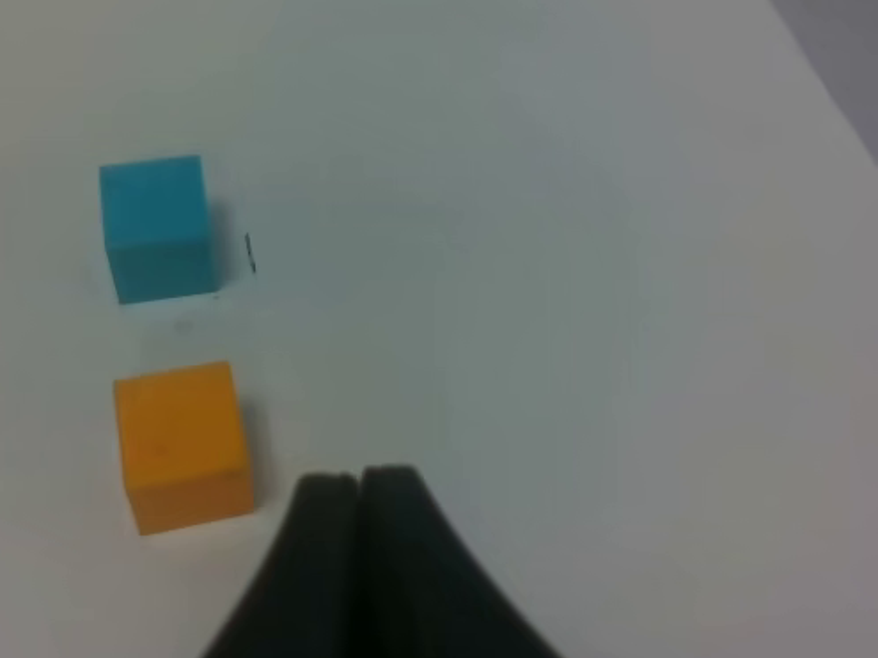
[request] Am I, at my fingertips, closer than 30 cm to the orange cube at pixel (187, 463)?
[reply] yes
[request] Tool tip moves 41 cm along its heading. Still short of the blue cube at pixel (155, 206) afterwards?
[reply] no
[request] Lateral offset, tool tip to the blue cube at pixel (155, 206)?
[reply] left by 62 mm
